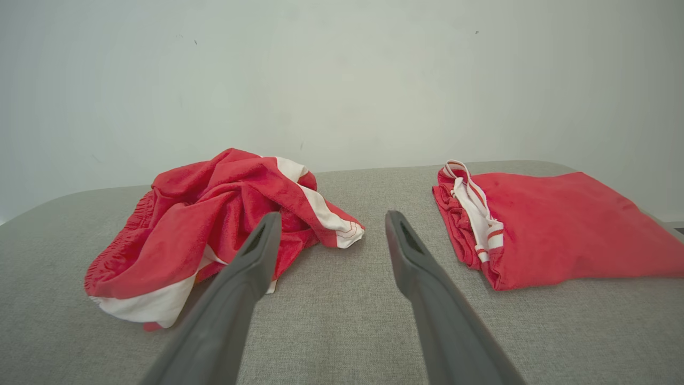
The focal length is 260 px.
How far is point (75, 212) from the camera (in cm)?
42.3
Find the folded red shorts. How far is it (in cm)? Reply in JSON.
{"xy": [560, 225], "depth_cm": 23.2}
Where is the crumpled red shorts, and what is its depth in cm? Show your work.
Position in the image: (213, 213)
Endpoints: (84, 280), (321, 195)
Apparent span = sqrt((321 - 84)^2 + (280 - 195)^2) = 252 px
Physical span: about 21.0 cm
Depth = focal length * physical span / apparent span = 260 * 21.0 / 252 = 21.7 cm
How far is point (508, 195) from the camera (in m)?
0.28
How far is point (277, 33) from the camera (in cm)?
52.1
